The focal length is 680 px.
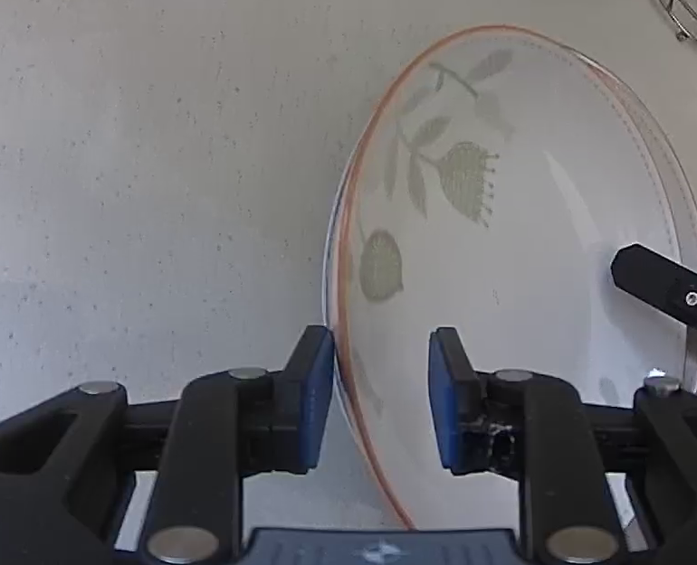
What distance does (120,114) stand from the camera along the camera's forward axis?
0.682ft

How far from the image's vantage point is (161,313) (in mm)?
212

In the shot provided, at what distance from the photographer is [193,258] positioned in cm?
21.8

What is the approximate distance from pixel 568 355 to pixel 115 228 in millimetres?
191

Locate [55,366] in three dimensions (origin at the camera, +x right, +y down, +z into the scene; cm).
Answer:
(-9.0, 2.8, 19.5)

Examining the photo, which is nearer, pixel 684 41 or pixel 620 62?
pixel 620 62

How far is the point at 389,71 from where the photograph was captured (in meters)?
0.258

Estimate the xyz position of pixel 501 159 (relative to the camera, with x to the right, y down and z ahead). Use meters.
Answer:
(0.063, -0.050, 0.268)

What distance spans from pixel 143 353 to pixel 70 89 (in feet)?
0.288

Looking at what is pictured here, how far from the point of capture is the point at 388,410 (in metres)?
0.236

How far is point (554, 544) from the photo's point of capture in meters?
0.063

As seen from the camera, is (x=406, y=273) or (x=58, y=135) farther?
(x=406, y=273)

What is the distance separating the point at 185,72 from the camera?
0.717 feet

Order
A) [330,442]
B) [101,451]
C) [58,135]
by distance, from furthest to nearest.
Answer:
[330,442] > [58,135] > [101,451]

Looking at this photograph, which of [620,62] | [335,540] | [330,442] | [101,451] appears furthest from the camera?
[620,62]

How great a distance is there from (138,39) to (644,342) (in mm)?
247

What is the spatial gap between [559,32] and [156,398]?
0.250 metres

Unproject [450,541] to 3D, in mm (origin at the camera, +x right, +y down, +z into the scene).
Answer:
(10, 26, 64)

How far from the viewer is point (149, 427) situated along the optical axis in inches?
3.81

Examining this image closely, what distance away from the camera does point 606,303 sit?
0.960 ft

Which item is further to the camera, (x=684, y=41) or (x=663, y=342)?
(x=684, y=41)

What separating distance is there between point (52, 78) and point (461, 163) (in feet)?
0.505

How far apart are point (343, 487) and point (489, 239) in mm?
112
